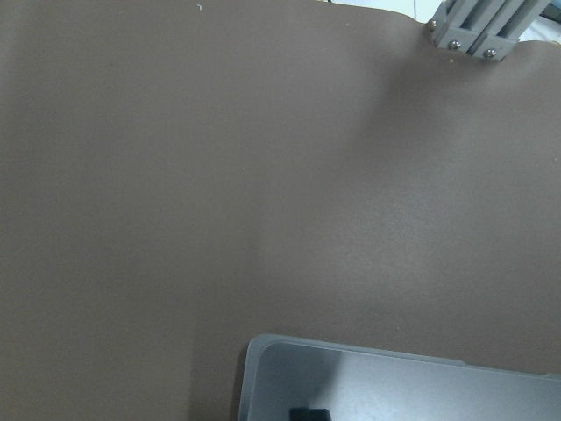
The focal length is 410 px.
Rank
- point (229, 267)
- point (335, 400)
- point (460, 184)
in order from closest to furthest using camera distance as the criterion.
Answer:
point (335, 400), point (229, 267), point (460, 184)

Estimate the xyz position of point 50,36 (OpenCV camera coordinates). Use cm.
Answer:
(-16.7, -12.8, 29.4)

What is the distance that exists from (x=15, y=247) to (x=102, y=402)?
101 millimetres

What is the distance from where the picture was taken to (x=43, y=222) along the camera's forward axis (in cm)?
24.1

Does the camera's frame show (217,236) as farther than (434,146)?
No

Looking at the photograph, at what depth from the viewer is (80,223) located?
244 millimetres

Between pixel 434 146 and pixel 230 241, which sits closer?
pixel 230 241

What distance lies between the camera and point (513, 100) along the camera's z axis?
342 mm

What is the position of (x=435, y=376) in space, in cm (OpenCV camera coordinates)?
(8.8, 9.4, 23.4)

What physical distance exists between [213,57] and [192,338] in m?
0.205

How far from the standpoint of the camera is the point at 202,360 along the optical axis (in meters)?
0.225

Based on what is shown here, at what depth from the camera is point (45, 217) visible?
24.2 cm

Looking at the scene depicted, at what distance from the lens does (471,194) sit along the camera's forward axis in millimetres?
298

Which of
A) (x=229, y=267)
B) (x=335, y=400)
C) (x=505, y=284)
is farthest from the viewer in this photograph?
(x=505, y=284)

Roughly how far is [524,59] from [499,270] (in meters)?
0.208

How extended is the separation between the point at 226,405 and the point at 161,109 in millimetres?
196

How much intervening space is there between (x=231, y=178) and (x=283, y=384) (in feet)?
0.432

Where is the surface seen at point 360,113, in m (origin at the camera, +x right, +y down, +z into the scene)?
(0.061, -0.076, 0.311)

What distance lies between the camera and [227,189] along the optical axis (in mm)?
269

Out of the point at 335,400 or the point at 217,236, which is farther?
the point at 217,236

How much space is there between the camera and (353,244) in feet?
0.878

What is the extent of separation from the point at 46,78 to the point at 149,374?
0.210m

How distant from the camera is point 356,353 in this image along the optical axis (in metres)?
0.232
